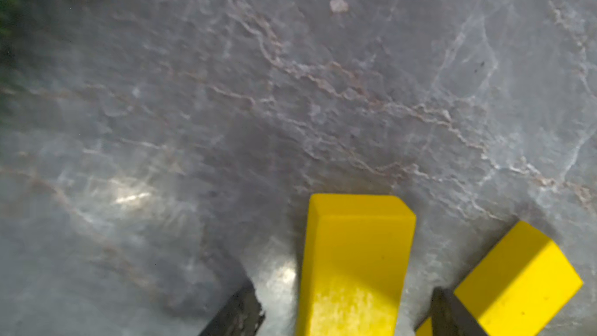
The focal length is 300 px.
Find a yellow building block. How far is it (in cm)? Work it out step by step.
Position in the image: (523, 282)
Endpoints: (485, 257), (551, 319)
Apparent size = √((551 - 485)² + (319 - 257)²) = 91 px
Physical size ≈ 3.3 cm
Distance from the camera = focal length · physical size / apparent size = 300 · 3.3 / 91 = 10.9 cm
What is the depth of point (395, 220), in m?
0.09
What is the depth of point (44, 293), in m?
0.08
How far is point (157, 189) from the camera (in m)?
0.08
